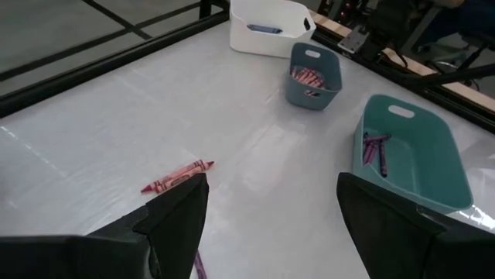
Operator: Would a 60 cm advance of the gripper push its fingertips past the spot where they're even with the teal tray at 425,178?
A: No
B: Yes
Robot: B: Yes
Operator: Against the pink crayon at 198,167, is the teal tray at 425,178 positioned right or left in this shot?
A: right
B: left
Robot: A: right
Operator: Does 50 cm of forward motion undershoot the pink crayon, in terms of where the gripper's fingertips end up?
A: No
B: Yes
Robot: A: No
